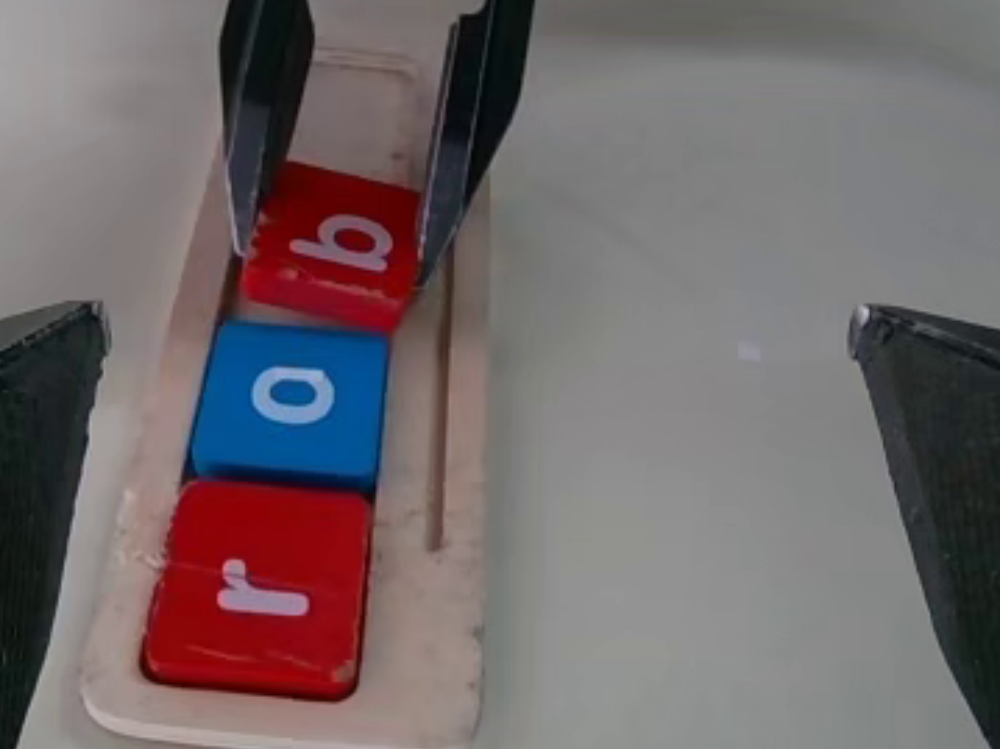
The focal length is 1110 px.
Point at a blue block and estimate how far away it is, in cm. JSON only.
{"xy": [291, 396], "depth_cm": 19.2}
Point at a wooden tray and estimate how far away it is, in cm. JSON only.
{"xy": [410, 711], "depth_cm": 16.1}
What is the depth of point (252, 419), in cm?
18.8
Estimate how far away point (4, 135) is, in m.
0.239
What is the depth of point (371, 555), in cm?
17.7
